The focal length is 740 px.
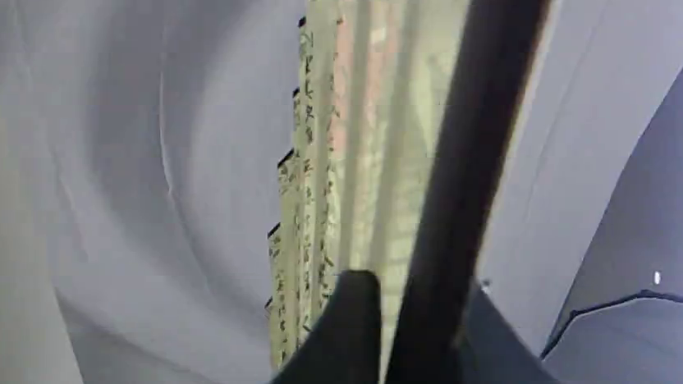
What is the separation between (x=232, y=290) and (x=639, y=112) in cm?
93.9

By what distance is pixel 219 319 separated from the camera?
1.70m

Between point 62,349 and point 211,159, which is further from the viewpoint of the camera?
point 211,159

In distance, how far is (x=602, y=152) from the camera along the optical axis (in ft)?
5.03

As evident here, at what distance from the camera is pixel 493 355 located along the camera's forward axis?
3.51 inches

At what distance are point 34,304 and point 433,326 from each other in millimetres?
466

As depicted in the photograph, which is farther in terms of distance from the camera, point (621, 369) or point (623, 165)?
point (621, 369)

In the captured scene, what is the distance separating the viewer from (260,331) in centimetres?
176.9

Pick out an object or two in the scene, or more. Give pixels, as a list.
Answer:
- dark stick [466, 142]

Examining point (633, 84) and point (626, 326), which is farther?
point (626, 326)

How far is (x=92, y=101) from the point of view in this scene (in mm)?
1349

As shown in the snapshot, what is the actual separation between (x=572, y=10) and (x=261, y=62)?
56.0 cm

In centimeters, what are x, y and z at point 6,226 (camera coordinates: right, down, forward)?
(-19.6, 1.9, 45.5)

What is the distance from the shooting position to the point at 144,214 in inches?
58.52

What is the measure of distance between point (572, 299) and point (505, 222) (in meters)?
0.60

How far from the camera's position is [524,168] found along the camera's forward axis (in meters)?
1.53

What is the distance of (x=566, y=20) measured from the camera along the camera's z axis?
1.28 metres

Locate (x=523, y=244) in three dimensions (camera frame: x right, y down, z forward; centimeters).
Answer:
(43.1, 12.6, 173.9)
